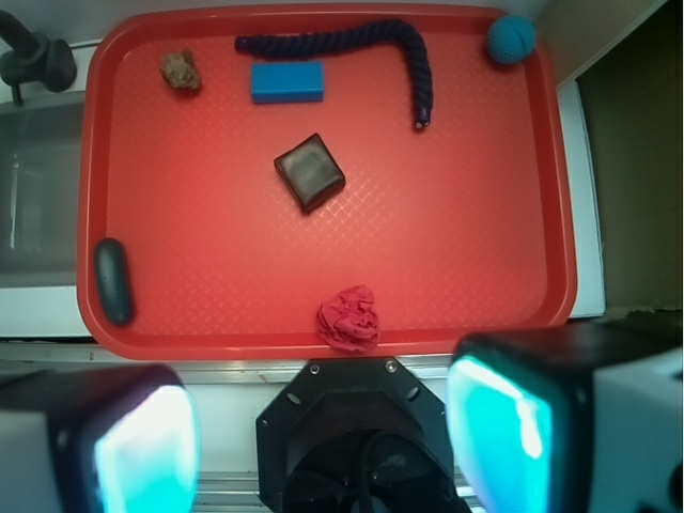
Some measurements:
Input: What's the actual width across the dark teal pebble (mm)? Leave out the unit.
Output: 23
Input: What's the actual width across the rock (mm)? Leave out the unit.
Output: 27
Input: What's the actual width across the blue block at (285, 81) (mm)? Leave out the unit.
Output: 33
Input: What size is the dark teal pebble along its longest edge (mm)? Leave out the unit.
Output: 67
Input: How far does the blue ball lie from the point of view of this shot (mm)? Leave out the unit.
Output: 273
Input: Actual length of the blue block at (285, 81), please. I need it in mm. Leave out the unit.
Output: 60
